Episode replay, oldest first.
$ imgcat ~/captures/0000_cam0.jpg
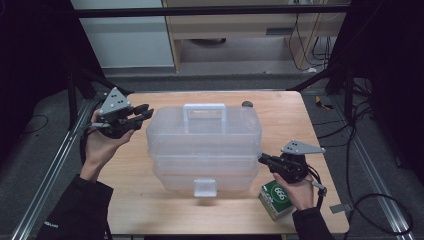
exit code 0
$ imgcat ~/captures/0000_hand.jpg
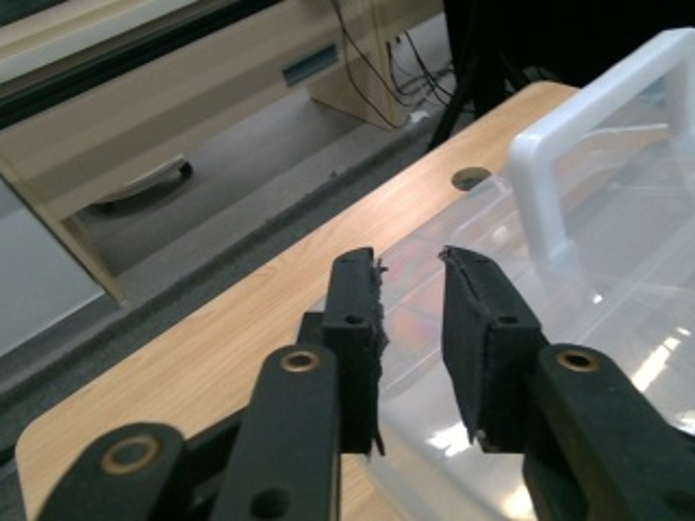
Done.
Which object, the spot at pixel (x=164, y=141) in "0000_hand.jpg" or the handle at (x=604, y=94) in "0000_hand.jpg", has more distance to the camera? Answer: I think the spot at pixel (x=164, y=141) in "0000_hand.jpg".
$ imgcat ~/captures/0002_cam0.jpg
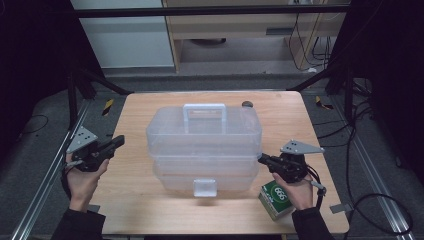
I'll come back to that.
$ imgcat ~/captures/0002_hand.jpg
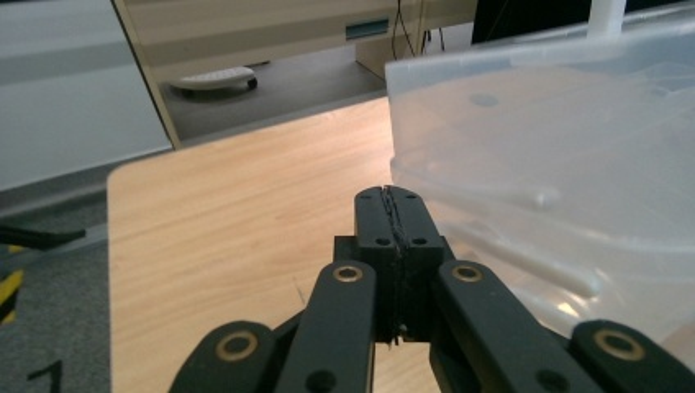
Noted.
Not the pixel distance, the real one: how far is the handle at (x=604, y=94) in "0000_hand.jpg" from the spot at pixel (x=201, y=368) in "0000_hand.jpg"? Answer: It's about 0.40 m.
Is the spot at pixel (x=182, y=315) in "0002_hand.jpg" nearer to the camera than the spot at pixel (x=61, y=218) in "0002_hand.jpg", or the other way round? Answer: That's the spot at pixel (x=182, y=315) in "0002_hand.jpg".
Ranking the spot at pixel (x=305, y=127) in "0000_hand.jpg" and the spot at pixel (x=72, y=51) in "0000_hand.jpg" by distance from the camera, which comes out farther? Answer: The spot at pixel (x=305, y=127) in "0000_hand.jpg" is further.
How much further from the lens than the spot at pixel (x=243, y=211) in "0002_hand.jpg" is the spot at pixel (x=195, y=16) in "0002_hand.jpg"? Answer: By about 0.82 m.
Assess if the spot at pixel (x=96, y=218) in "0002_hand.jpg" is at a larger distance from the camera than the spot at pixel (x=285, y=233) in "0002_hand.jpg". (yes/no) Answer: yes
